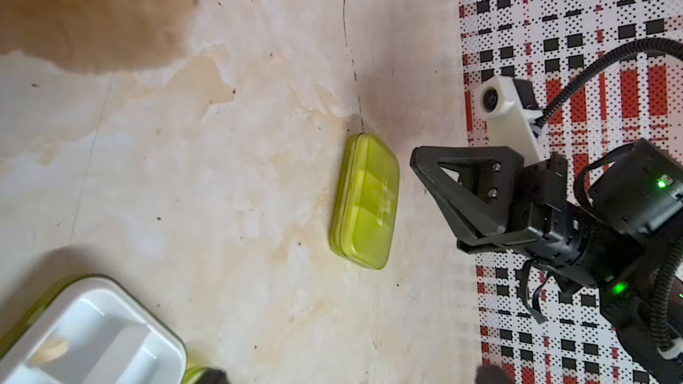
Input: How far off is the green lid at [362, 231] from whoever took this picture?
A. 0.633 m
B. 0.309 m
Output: B
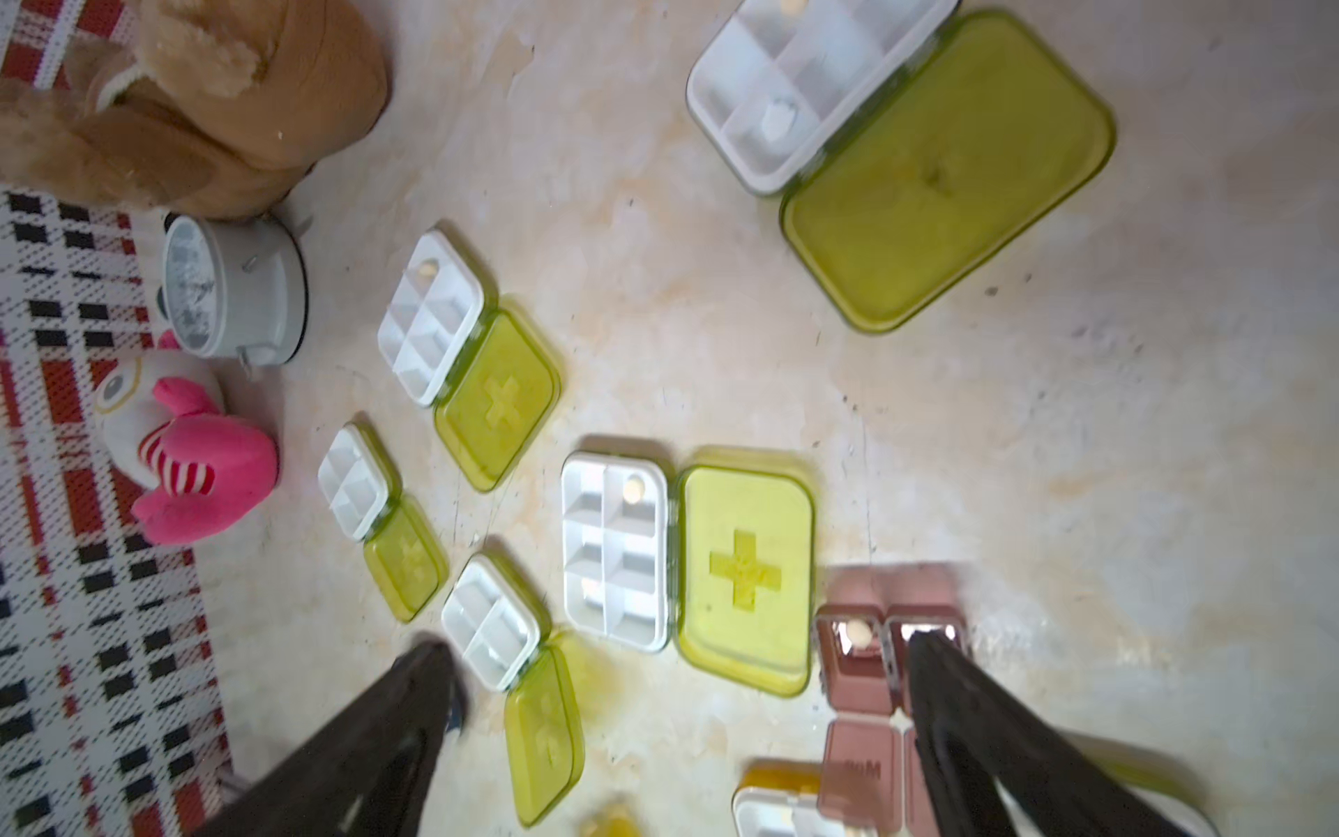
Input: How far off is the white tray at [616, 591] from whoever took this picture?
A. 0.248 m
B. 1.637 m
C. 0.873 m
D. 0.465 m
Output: A
